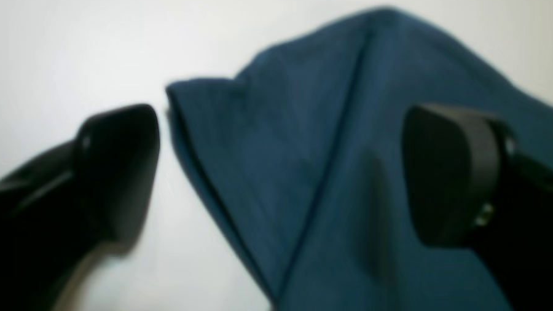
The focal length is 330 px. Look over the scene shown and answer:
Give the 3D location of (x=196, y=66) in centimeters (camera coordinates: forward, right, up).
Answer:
(12.6, -3.0, 3.4)

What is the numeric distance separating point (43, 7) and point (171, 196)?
75 millimetres

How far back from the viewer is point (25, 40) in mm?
106

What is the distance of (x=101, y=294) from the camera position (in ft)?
0.336

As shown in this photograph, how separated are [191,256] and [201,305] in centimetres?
1.6

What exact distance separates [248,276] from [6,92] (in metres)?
0.096

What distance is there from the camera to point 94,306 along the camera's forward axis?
101mm

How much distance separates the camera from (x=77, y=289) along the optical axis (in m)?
0.101

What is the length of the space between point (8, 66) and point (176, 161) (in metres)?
0.058

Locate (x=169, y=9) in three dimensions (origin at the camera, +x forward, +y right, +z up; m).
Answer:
(0.126, -0.041, 0.055)

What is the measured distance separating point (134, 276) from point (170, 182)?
3.1 centimetres

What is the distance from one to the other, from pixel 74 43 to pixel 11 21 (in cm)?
1.8

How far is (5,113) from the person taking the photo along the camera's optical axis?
10.0 cm

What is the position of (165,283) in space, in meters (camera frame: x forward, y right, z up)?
(0.109, -0.036, -0.041)

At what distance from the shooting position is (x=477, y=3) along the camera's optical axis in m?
0.194

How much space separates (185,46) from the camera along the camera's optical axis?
0.126 m

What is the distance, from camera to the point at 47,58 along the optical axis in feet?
0.353

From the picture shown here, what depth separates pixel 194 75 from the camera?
125mm
